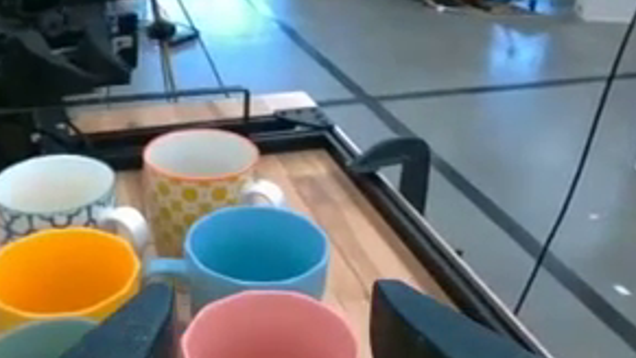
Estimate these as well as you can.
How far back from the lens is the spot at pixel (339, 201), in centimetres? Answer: 76.3cm.
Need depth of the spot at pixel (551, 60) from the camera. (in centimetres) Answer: It's about 403.1cm away.
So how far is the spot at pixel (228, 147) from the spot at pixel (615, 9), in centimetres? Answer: Around 474.7cm, point to point.
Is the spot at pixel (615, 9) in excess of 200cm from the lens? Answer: yep
